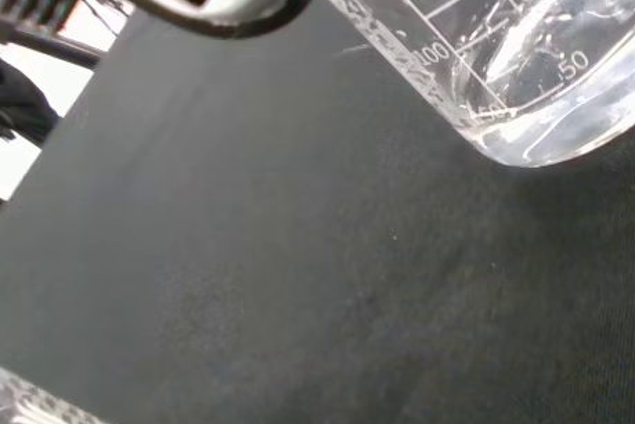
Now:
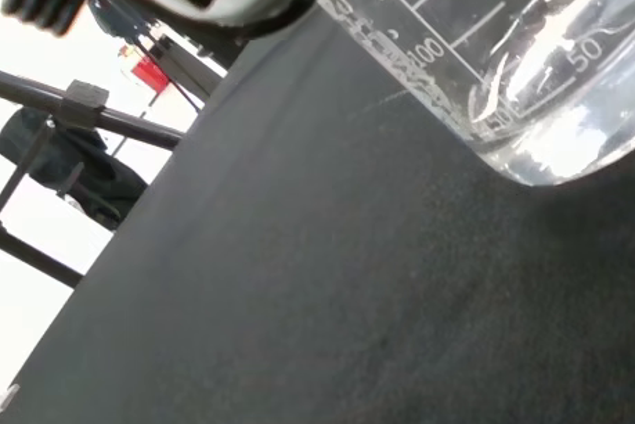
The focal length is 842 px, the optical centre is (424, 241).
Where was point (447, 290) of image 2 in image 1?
[433, 255]
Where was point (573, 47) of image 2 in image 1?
[563, 58]
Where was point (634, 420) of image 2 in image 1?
[617, 385]
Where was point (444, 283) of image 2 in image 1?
[430, 248]
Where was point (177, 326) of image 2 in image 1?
[136, 263]
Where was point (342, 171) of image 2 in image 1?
[305, 121]
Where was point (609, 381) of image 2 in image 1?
[594, 351]
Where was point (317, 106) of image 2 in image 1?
[266, 45]
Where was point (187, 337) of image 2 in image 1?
[150, 276]
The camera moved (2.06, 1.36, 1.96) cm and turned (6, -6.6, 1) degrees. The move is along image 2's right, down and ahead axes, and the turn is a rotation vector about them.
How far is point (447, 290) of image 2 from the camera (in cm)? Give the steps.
Same point in image 1: (433, 255)
Lens distortion: small
Corrected for the turn = (433, 255) rotated by (-6, 6.6, -1) degrees = (532, 343)
Disparity in x = 532 − 447 = 85 px
Pixels from centre = 532 − 424 = 108 px
Depth = (focal length × move right − pixels from centre × move ahead) ÷ disparity = (842 × 2.06 − 108 × 1.96) ÷ 85 = (1734.52 − 211.68) ÷ 85 = 1522.84 ÷ 85 = 17.9 cm
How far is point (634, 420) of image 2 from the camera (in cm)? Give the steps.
Same point in image 1: (617, 385)
Lens distortion: small
Corrected for the turn = (617, 385) rotated by (-6, 6.6, -1) degrees = (732, 480)
Disparity in x = 732 − 634 = 98 px
Pixels from centre = 732 − 424 = 308 px
Depth = (focal length × move right − pixels from centre × move ahead) ÷ disparity = (842 × 2.06 − 308 × 1.96) ÷ 98 = (1734.52 − 603.68) ÷ 98 = 1130.84 ÷ 98 = 11.5 cm
